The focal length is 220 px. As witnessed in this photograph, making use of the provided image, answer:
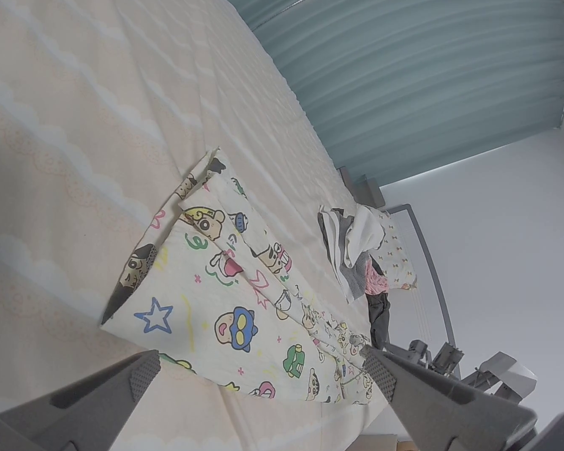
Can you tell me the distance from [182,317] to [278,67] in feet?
4.833

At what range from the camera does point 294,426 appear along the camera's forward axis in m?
0.213

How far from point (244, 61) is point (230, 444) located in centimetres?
79.0

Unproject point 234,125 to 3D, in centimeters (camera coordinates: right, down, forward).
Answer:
(-7.7, -17.0, 34.7)

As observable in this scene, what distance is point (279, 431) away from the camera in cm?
18.7

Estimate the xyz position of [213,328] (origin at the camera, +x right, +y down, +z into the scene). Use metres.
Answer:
(-0.053, 0.081, 0.154)

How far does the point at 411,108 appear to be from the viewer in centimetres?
139.4

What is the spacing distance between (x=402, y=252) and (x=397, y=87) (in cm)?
116.2

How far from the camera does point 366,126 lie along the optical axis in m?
1.544

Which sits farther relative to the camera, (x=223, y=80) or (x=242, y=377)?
(x=223, y=80)

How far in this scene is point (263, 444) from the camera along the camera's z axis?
0.159 meters

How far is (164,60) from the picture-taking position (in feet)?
0.757

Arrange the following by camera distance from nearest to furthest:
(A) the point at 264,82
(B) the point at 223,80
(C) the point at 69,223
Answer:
(C) the point at 69,223 → (B) the point at 223,80 → (A) the point at 264,82

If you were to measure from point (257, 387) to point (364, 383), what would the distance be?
0.358m

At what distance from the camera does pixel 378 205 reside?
6.278 feet

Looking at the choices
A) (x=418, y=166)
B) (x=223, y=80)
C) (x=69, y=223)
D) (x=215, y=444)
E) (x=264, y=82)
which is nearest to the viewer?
(x=69, y=223)

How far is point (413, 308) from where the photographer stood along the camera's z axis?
1343 millimetres

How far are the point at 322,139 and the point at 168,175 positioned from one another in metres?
1.643

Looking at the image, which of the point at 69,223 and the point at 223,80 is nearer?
the point at 69,223

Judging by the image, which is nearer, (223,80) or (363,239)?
(223,80)

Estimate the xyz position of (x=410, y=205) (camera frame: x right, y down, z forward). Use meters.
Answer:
(1.136, -0.196, 1.802)

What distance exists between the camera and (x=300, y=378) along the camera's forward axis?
0.818 ft

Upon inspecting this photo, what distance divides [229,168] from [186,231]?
108mm
